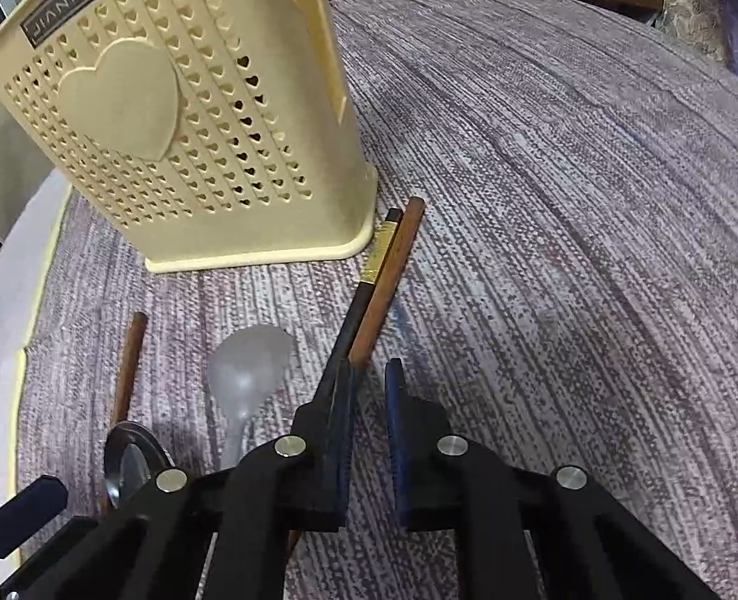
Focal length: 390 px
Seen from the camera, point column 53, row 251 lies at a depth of 9.6in.
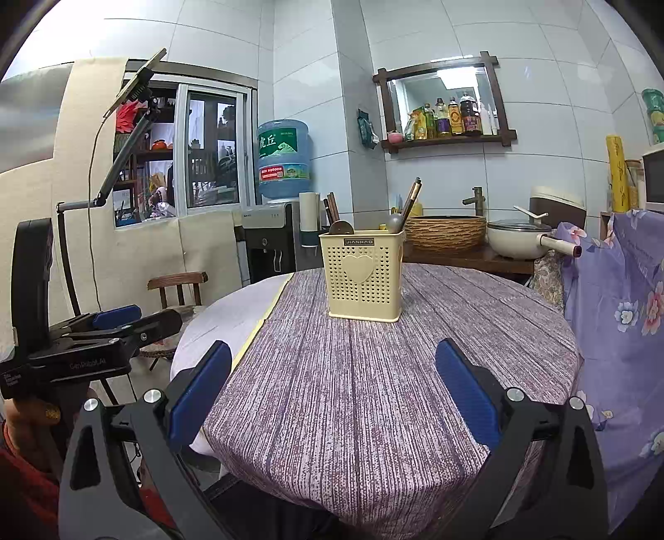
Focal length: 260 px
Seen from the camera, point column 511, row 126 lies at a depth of 36.3in.
